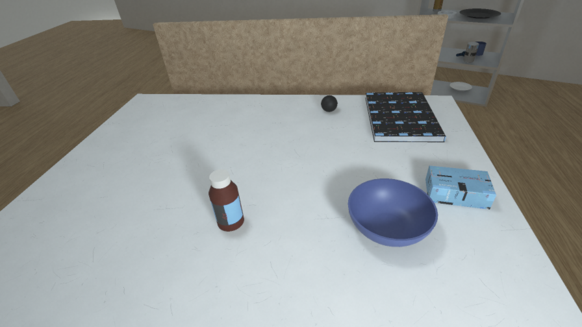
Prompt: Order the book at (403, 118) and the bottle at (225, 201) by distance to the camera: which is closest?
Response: bottle

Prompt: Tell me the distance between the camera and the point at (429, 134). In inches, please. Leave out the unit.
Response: 27.1

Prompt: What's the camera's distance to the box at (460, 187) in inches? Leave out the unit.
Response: 20.7

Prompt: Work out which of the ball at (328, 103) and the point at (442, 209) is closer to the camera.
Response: point at (442, 209)

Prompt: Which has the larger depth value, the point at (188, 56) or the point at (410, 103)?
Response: point at (188, 56)

